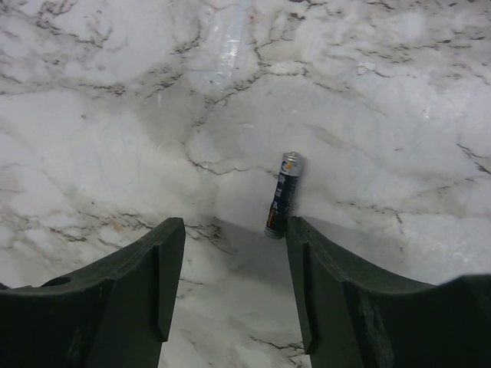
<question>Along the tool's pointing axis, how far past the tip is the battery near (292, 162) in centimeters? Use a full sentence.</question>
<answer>The gripper's remaining advance to be level with the battery is 1.8 cm.</answer>
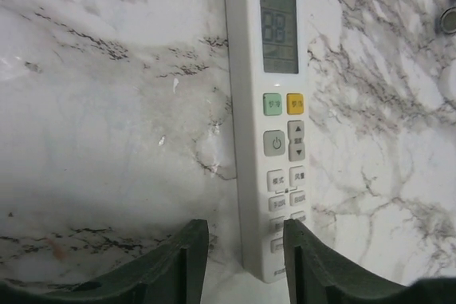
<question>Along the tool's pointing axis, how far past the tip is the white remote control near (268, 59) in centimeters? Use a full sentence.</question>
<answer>The gripper's remaining advance to be level with the white remote control is 5.5 cm.</answer>
